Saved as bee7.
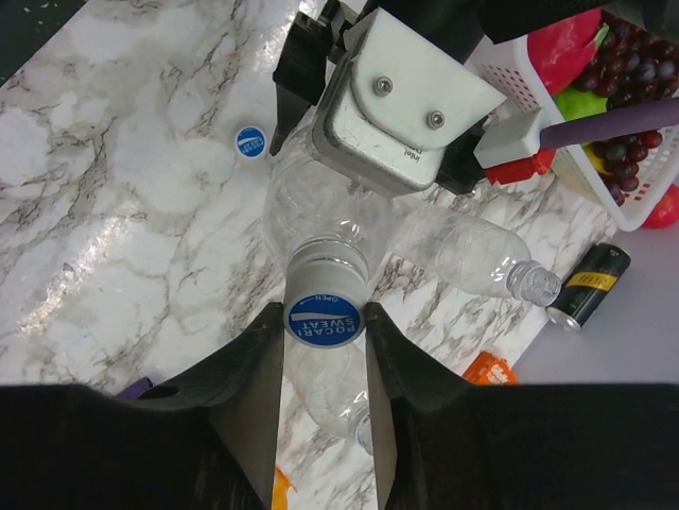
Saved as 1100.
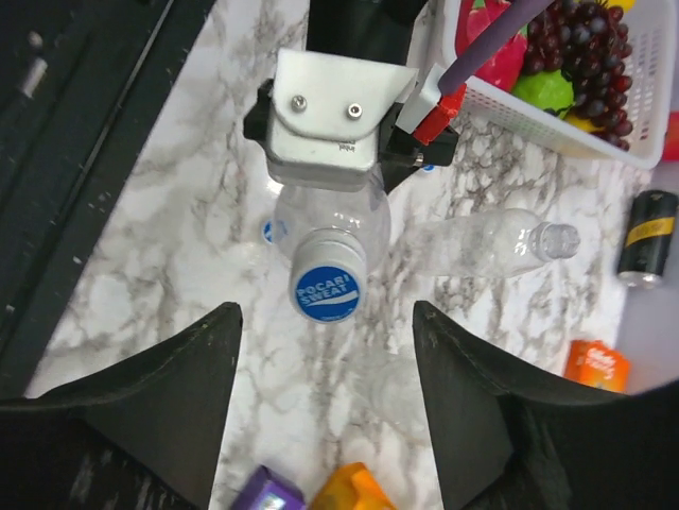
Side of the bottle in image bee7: right.
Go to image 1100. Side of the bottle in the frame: right.
